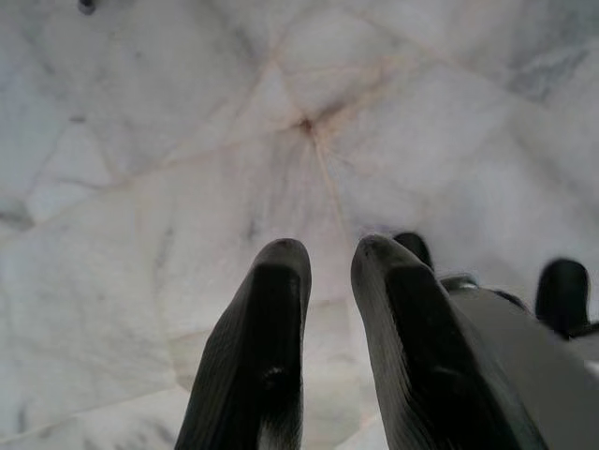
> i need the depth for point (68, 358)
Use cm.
78.6
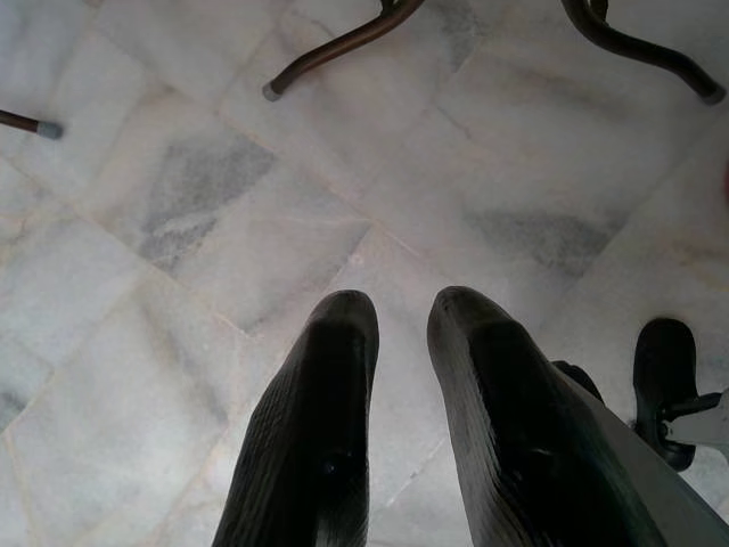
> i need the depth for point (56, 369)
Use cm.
76.7
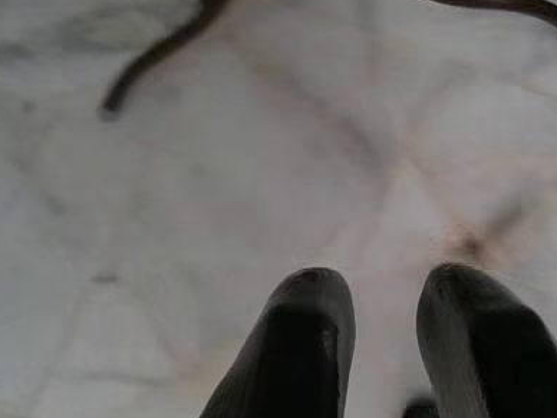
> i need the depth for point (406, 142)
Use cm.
76.1
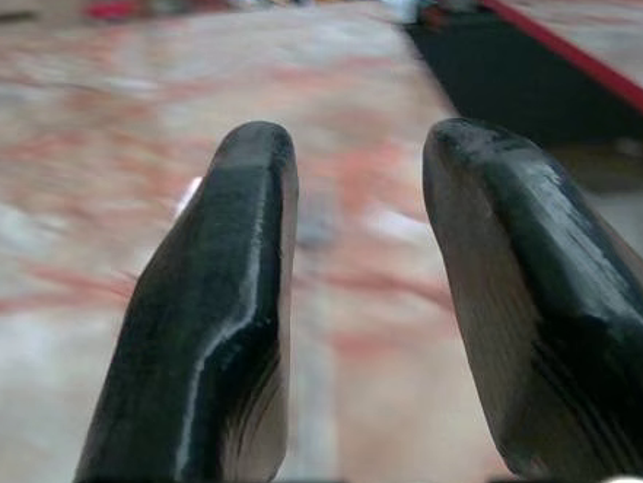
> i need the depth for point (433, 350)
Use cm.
23.6
